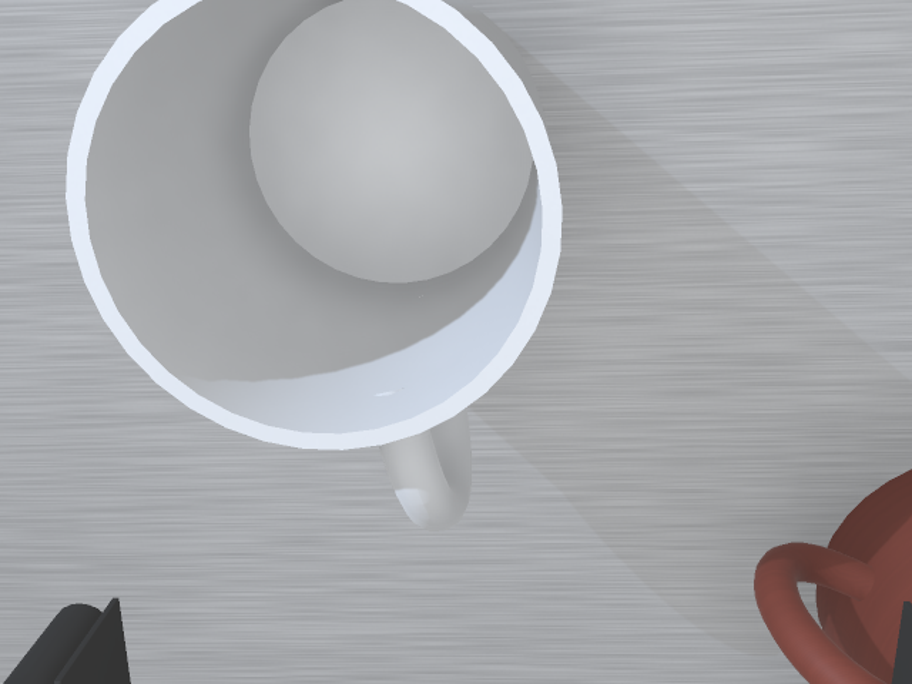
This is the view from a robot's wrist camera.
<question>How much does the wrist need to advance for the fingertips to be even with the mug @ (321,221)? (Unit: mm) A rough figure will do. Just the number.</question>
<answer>121</answer>
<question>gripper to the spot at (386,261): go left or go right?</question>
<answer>left</answer>
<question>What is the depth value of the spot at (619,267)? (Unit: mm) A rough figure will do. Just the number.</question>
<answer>242</answer>
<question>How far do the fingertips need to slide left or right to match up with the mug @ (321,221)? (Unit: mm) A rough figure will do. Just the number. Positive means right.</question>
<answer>-47</answer>
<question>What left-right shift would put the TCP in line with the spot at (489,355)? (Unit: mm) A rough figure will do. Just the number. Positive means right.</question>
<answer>-3</answer>
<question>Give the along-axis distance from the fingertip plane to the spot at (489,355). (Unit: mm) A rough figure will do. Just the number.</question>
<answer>31</answer>
